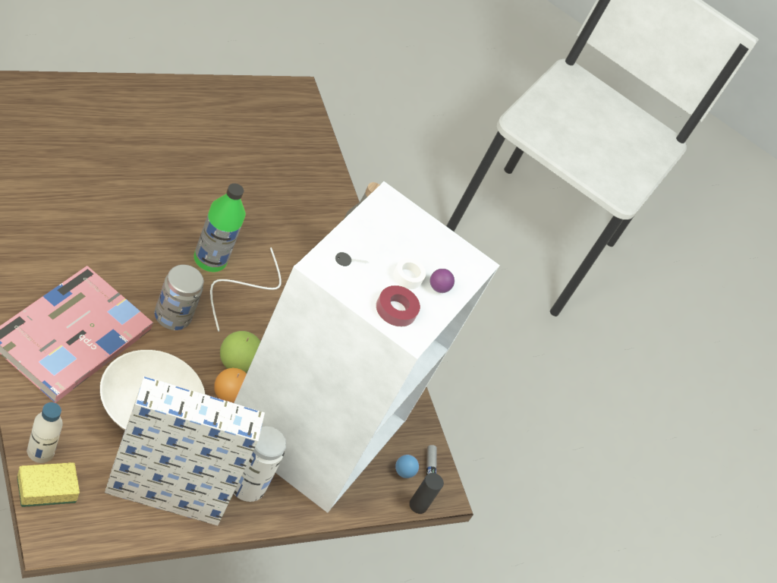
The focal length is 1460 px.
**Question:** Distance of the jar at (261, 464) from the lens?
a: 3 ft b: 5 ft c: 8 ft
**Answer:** c

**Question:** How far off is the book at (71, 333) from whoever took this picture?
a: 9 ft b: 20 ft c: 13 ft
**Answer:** a

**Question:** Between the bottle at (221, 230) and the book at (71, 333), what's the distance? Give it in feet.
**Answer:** 1 ft.

